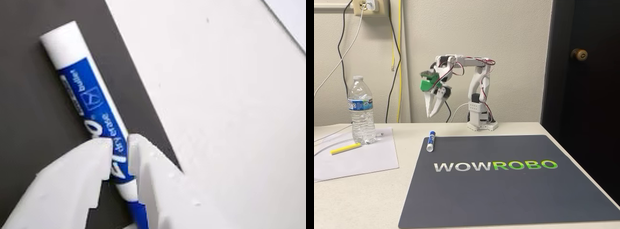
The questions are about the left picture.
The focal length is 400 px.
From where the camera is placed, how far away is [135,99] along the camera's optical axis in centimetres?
20.3

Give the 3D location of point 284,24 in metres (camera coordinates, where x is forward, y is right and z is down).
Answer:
(0.218, 0.068, -0.047)

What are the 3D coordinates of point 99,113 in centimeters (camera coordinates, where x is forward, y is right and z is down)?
(18.5, -2.4, 0.0)

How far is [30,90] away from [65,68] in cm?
2.4

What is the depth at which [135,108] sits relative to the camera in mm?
204

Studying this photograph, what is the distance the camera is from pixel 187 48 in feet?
0.680

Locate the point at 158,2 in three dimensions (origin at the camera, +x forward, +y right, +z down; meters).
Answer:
(0.200, 0.003, -0.056)

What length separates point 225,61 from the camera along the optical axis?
0.213 meters

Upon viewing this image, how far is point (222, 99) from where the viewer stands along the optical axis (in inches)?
8.52

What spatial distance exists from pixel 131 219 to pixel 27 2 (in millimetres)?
118

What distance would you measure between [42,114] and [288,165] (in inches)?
5.28

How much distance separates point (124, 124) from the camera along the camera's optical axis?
0.204 m

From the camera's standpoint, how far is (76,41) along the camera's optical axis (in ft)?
0.578

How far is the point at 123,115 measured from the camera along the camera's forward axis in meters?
0.203

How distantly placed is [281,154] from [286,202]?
2.7 cm

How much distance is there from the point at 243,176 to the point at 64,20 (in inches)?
4.87

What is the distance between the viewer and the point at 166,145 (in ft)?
0.694

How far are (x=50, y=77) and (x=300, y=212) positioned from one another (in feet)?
0.503
